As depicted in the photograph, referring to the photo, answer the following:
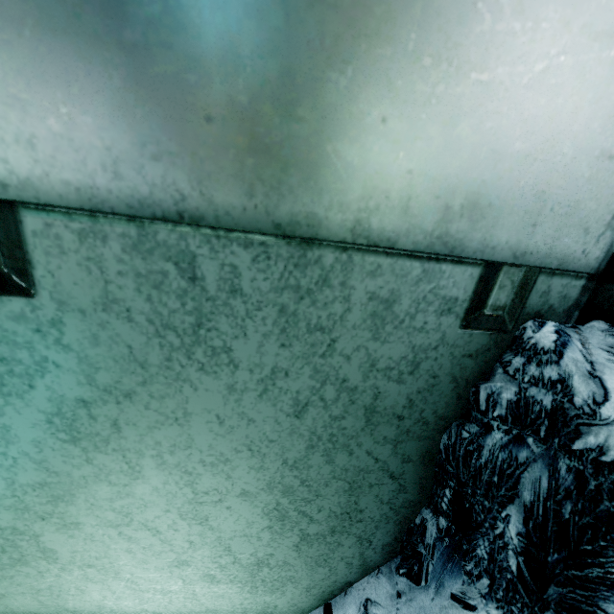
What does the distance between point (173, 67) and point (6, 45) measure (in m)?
0.21

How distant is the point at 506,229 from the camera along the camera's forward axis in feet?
2.06

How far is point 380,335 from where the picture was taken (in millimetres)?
693

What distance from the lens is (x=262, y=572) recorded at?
103 cm

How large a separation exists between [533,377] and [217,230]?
0.74 m

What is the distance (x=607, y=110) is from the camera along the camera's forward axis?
0.56 meters

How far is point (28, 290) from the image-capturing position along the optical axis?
0.55 m

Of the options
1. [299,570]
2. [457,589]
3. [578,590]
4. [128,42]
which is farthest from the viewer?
[299,570]

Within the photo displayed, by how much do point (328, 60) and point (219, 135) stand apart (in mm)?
202

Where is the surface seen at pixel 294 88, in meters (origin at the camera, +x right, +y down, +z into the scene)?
(-0.02, -0.34, 0.48)

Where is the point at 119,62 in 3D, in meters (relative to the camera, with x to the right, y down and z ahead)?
(-0.27, -0.35, 0.44)

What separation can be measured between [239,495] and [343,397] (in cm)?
42

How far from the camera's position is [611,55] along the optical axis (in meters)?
0.52

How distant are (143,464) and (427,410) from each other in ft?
2.41

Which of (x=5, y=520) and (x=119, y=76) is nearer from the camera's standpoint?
(x=119, y=76)

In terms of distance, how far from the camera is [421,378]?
77 cm

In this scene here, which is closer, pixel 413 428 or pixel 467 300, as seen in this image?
pixel 467 300

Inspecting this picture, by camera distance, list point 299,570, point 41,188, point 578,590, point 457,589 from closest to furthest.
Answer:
point 41,188 < point 578,590 < point 457,589 < point 299,570

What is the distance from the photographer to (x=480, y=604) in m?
0.78

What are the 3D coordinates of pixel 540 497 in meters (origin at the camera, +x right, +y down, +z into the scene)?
(0.50, 0.41, 0.66)

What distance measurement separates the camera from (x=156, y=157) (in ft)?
1.61

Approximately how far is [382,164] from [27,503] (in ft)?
3.68

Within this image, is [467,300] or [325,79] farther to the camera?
[467,300]
